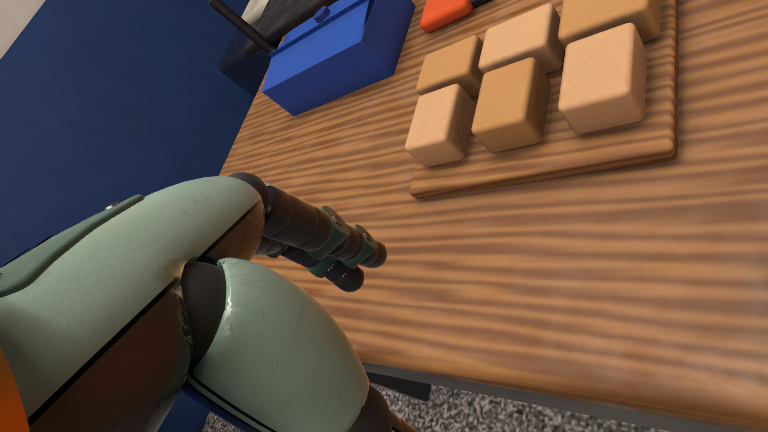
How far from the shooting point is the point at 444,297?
0.47 meters

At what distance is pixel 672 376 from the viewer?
31.3cm

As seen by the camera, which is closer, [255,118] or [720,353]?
[720,353]

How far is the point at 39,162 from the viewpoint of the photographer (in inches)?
70.27

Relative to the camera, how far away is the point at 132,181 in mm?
2020

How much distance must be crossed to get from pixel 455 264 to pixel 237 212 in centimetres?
40.3

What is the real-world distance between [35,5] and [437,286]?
2.17m

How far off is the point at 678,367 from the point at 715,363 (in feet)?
0.07

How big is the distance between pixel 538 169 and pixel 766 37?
0.20 metres

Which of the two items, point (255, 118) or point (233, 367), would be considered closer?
point (233, 367)

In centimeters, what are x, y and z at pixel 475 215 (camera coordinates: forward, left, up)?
(49.6, -9.8, 0.1)

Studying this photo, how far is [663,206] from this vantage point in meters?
0.37

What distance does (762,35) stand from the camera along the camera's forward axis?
0.38m

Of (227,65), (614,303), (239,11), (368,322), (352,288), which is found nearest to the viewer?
(352,288)

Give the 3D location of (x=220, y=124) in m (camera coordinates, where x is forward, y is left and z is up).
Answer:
(2.345, 0.830, 0.465)

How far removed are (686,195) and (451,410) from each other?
1.15 m

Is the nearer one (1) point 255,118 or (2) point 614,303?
(2) point 614,303

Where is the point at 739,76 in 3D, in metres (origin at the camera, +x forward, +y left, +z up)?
(0.377, -0.291, 0.114)

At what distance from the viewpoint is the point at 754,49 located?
1.245 feet

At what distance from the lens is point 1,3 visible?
1.75m

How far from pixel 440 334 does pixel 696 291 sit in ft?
0.72

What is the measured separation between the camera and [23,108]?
5.789ft

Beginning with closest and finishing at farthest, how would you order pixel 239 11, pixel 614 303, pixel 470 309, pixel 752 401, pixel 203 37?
1. pixel 752 401
2. pixel 614 303
3. pixel 470 309
4. pixel 203 37
5. pixel 239 11
